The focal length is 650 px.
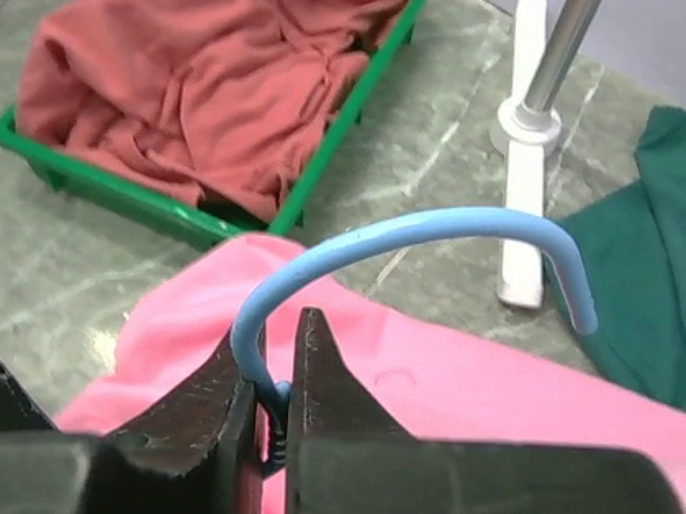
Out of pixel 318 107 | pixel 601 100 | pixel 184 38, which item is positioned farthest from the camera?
pixel 601 100

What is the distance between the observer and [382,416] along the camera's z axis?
0.279 ft

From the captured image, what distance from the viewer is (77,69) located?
45.5cm

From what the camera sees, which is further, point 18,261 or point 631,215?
point 631,215

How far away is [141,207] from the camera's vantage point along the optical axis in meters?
0.46

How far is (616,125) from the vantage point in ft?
2.02

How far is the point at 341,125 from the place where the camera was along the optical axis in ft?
1.64

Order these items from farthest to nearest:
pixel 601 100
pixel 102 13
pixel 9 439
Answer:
1. pixel 601 100
2. pixel 102 13
3. pixel 9 439

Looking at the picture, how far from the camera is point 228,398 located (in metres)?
0.09

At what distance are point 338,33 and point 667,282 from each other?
1.149 feet

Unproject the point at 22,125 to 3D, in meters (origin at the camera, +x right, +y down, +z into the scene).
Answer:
(-0.243, -0.100, 0.469)

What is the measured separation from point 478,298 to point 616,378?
0.361 ft

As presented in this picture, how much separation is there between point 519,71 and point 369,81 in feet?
0.56

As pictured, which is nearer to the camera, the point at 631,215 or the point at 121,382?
the point at 121,382

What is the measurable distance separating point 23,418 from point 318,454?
139 millimetres

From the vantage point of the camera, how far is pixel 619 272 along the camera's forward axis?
20.25 inches

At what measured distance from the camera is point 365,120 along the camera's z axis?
1.939 feet

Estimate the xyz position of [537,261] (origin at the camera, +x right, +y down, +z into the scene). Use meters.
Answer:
(0.147, 0.003, 0.499)

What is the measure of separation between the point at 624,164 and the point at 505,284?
0.643 feet

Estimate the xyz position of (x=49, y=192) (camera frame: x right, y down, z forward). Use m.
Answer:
(-0.244, -0.054, 0.519)

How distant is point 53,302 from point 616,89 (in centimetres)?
55.2

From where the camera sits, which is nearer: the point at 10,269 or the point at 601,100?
the point at 10,269

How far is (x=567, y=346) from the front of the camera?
487 millimetres
